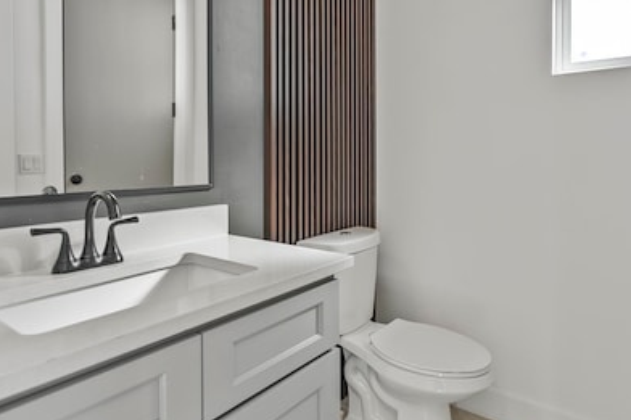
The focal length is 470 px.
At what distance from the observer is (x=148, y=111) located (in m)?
1.48

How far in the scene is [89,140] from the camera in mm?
1351

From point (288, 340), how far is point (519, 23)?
151cm

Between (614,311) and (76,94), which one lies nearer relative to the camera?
(76,94)

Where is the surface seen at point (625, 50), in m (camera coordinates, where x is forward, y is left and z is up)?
(1.62, -1.17, 0.60)

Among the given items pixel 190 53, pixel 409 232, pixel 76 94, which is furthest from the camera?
pixel 409 232

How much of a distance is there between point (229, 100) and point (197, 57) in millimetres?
185

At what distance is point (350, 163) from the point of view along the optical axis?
2.13 metres

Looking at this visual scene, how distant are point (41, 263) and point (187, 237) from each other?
403 millimetres

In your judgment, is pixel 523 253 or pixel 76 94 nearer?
pixel 76 94

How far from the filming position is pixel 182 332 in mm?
968

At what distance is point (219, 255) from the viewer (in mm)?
1397

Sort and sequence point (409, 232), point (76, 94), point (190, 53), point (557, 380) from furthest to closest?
1. point (409, 232)
2. point (557, 380)
3. point (190, 53)
4. point (76, 94)

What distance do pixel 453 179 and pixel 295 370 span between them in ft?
3.86

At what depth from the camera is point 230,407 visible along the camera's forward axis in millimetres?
1065

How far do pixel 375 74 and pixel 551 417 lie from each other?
1657 mm

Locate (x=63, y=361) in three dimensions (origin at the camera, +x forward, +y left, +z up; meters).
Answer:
(0.79, 0.38, -0.23)

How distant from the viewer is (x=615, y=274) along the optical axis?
1.67 m

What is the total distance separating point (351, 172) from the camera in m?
2.14

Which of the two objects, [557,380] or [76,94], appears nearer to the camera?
[76,94]

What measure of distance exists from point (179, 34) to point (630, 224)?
1700 mm

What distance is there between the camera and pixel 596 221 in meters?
1.69

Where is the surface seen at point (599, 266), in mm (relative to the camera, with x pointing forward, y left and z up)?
(1700, -1068, -208)
